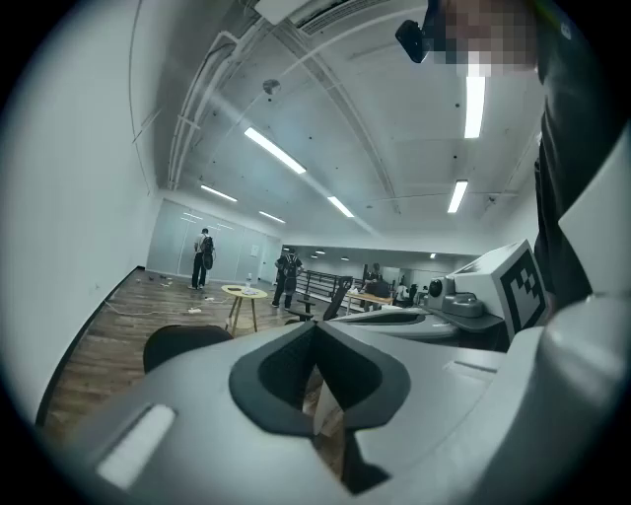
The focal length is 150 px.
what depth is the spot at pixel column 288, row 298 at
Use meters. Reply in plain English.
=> In camera coordinates, the spot at pixel column 288, row 298 has a depth of 3.45 meters.
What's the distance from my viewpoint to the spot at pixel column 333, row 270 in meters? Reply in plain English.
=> The distance from the camera to the spot at pixel column 333, row 270 comes out to 5.75 meters.
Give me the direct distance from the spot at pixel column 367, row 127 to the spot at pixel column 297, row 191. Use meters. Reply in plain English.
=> The spot at pixel column 367, row 127 and the spot at pixel column 297, row 191 sit about 3.14 meters from each other.
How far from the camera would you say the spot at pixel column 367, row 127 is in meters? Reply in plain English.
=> Measured from the camera, the spot at pixel column 367, row 127 is 1.84 meters away.
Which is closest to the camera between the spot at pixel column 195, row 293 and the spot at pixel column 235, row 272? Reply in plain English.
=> Comparing the spot at pixel column 195, row 293 and the spot at pixel column 235, row 272, the smaller distance from the camera belongs to the spot at pixel column 195, row 293.
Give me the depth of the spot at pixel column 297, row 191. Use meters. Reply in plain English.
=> The spot at pixel column 297, row 191 is at a depth of 4.68 meters.
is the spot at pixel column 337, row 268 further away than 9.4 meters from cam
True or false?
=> False
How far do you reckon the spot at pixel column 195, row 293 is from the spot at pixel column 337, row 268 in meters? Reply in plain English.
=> The spot at pixel column 195, row 293 and the spot at pixel column 337, row 268 are 4.63 meters apart.
